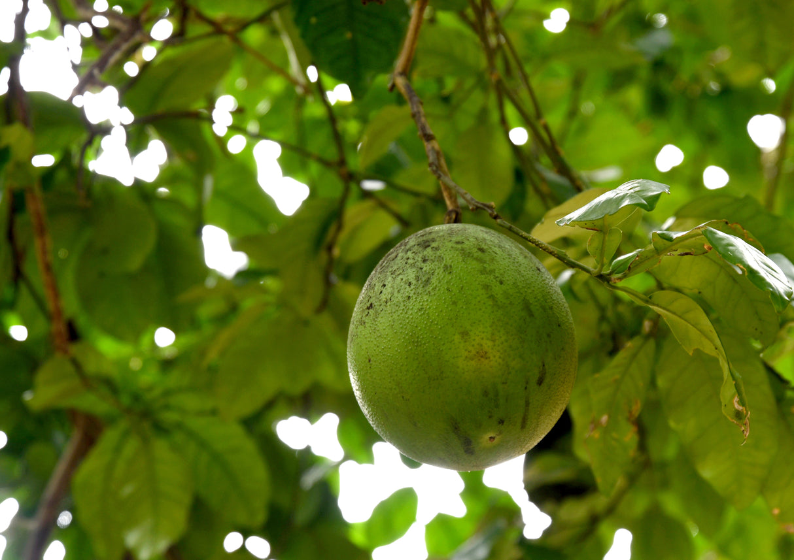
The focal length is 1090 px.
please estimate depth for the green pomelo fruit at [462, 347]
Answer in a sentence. The depth of the green pomelo fruit at [462, 347] is 62.2 centimeters.
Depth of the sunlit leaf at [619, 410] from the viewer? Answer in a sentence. The camera depth at the sunlit leaf at [619, 410] is 76.3 centimeters.
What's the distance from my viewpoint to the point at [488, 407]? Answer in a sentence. The range from the camera to the point at [488, 407] is 62.8 centimeters.
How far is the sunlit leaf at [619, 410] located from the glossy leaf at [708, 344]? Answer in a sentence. The Euclidean distance from the sunlit leaf at [619, 410] to the glossy leaf at [708, 344] measures 15.8 centimeters.
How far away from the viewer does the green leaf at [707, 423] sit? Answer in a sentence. Looking through the camera, the green leaf at [707, 423] is about 76.1 centimeters away.
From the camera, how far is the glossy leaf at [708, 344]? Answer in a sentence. Relative to the camera, the glossy leaf at [708, 344] sits at a depth of 61.6 centimeters.
